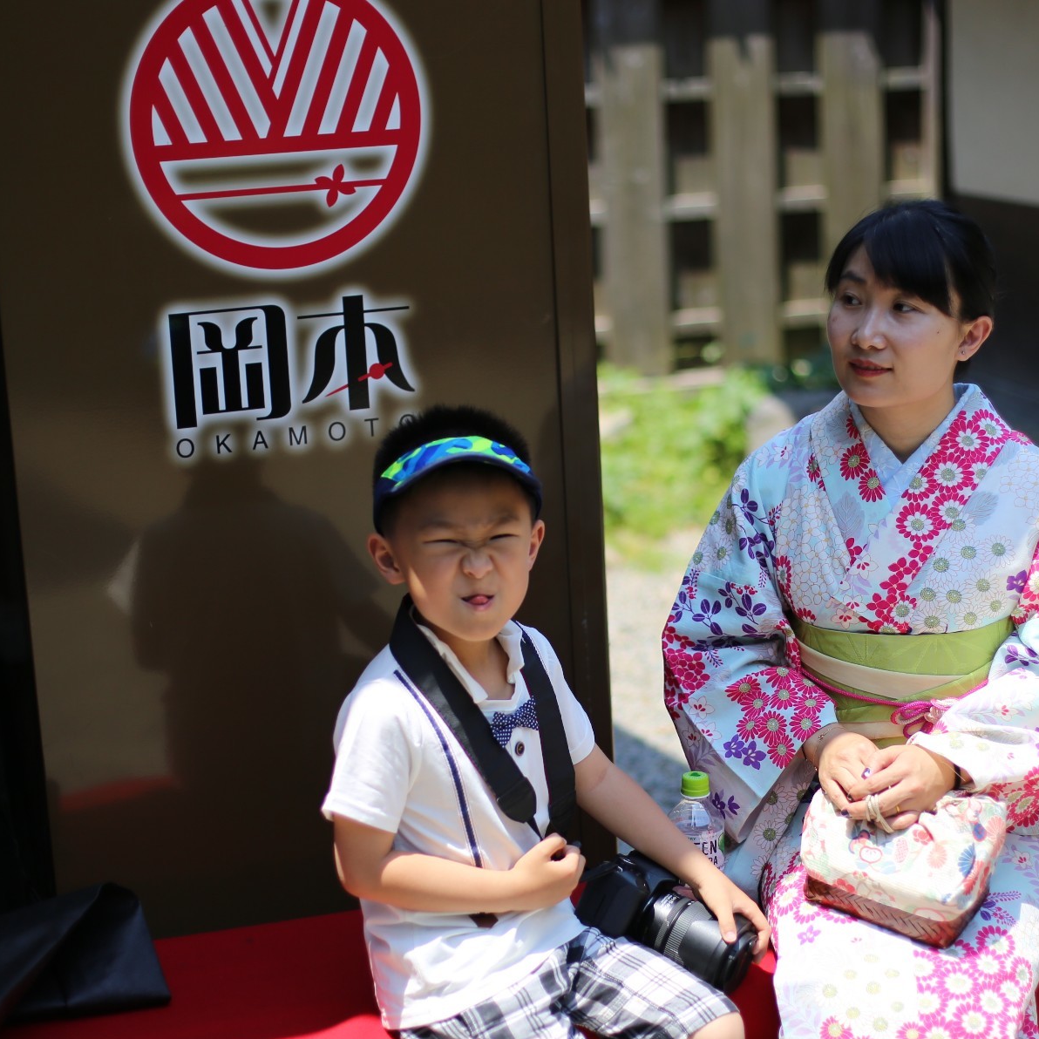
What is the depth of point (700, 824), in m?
2.943
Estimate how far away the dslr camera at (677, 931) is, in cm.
272.9
